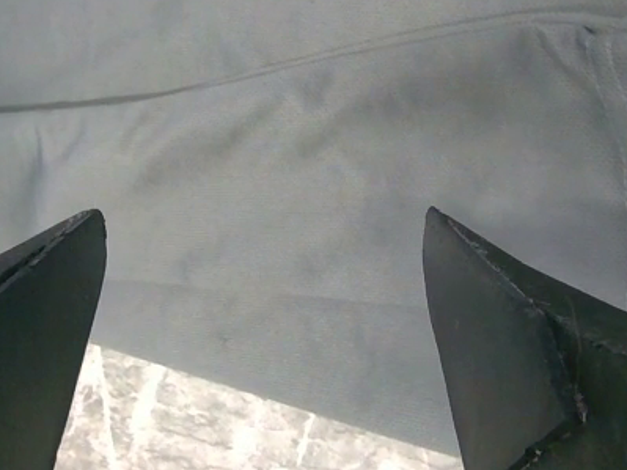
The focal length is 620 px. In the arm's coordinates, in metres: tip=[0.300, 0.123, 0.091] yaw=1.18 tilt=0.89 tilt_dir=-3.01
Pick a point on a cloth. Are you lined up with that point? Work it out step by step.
Cloth: pixel (261, 19)
Going straight down, the gripper lands at: (388, 176)
Gap right in the image: about -0.052 m
Gap up in the image: about 0.055 m
Image right, in the arm's axes = (cos(yaw), sin(yaw)) = (cos(1.18), sin(1.18)) = (0.381, 0.925)
Image up, in the arm's axes = (-sin(yaw), cos(yaw)) = (-0.925, 0.381)
Move = gap right * image right + gap up * image up = -0.052 * (0.381, 0.925) + 0.055 * (-0.925, 0.381) = (-0.071, -0.027) m
Target = tip + move = (0.300, 0.123) + (-0.071, -0.027) = (0.229, 0.096) m
Length of the move = sqrt((-0.071)^2 + (-0.027)^2) = 0.076 m
Lined up (within 0.02 m)? 0.076 >= 0.02, so no
